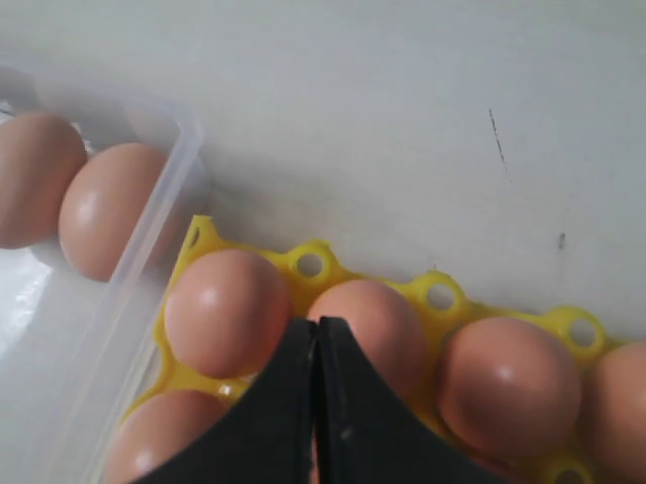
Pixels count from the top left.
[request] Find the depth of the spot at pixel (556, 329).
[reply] 6.7in
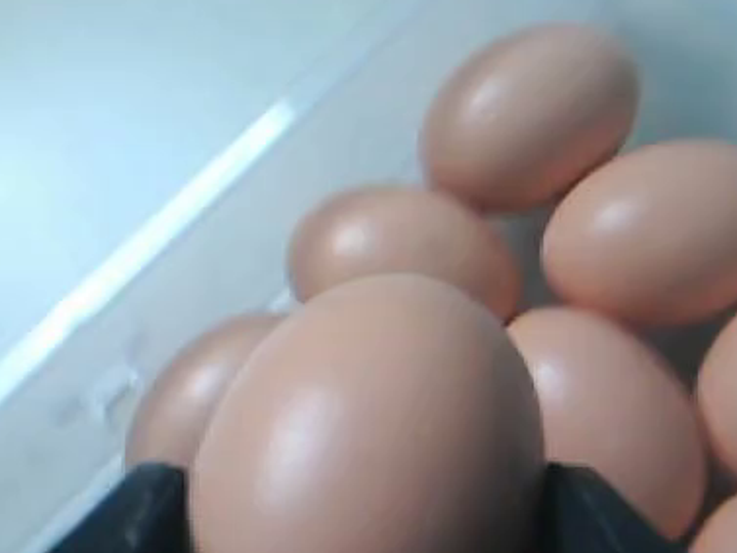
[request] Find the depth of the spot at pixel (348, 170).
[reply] 9.8in
